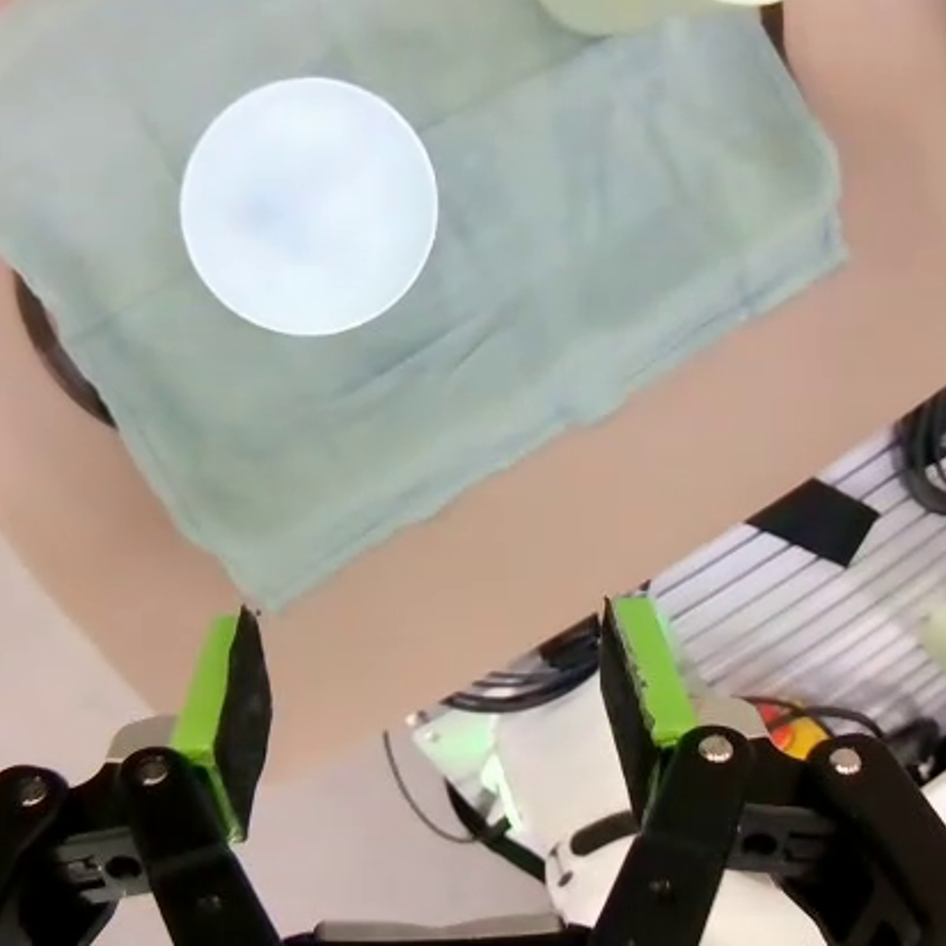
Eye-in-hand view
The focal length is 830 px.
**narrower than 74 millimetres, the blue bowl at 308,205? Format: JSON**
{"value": false}

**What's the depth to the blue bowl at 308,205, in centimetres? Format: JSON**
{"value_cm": 35.6}

